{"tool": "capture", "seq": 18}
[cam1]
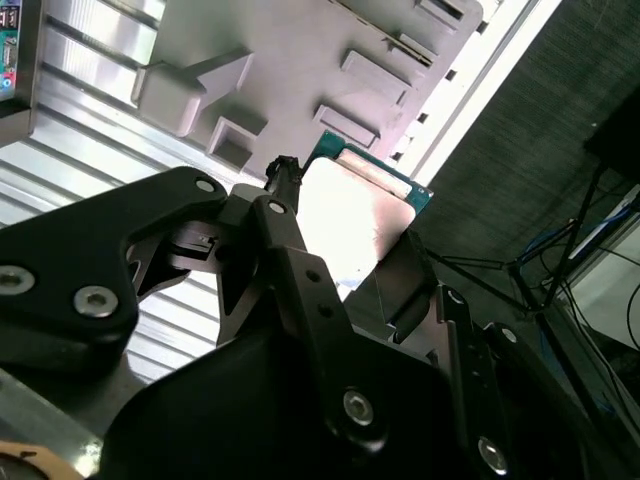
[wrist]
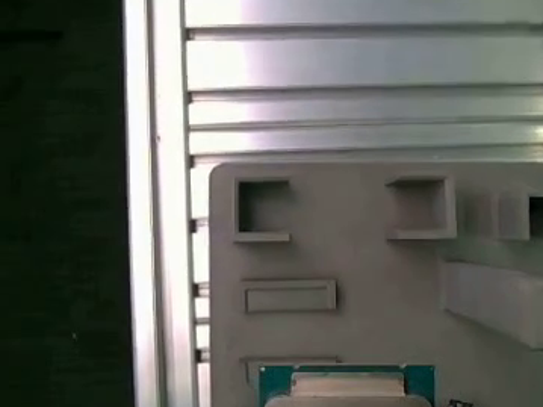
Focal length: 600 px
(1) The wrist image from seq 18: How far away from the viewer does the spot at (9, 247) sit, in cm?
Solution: 118.1
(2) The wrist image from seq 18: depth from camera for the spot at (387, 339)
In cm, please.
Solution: 36.4
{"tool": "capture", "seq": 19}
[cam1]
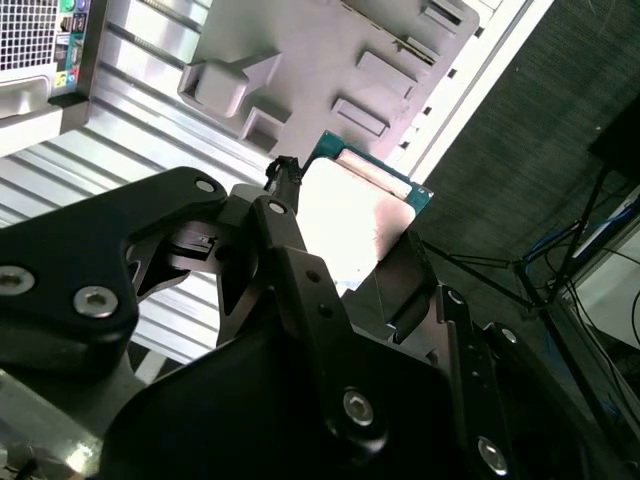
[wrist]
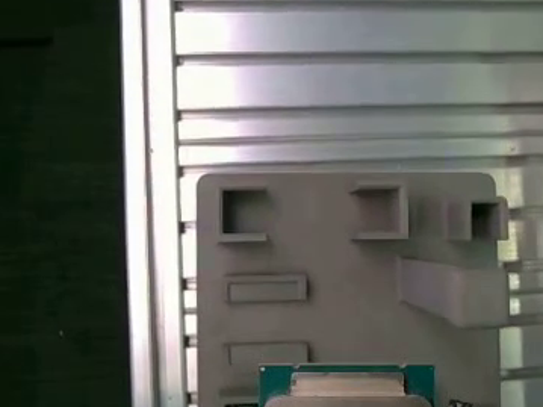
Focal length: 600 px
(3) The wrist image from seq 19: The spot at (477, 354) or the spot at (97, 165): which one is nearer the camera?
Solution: spot at (477, 354)
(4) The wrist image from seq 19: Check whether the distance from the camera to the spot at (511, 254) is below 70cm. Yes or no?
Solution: yes
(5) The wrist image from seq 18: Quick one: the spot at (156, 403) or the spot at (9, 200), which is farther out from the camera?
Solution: spot at (9, 200)
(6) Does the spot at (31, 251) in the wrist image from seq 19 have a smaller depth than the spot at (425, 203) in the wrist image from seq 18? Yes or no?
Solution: no
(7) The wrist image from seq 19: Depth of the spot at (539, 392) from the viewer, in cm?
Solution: 43.3
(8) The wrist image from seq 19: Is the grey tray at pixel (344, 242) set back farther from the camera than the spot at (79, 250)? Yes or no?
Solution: no
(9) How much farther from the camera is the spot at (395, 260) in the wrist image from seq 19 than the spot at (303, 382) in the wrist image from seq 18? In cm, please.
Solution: 26.9
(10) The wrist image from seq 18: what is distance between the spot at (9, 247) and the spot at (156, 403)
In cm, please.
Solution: 92.3
